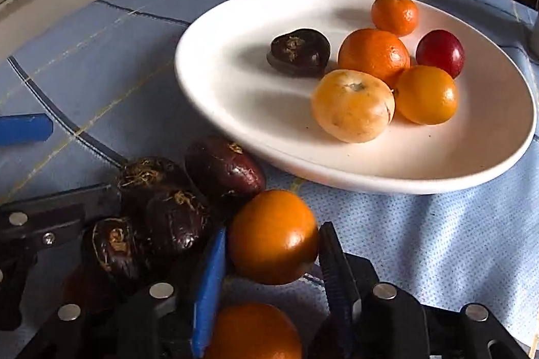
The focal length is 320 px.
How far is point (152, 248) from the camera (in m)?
0.106
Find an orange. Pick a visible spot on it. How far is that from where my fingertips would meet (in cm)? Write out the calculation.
Where the fingertips would meet: pixel (276, 240), depth ≈ 12.9 cm
Orange: pixel (272, 236), depth ≈ 11.0 cm
Forward = object depth - fingertip depth = 11.0 - 12.9 = -1.9 cm
Right of the fingertips ≈ -0.2 cm
Down from the fingertips ≈ -0.7 cm
Distance = √(forward² + right² + down²) = √((-1.9)² + (-0.2)² + (-0.7)²) = 2.0 cm
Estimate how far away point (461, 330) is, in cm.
6.2
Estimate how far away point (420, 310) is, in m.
0.068
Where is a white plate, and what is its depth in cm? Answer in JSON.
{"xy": [220, 91], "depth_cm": 19.4}
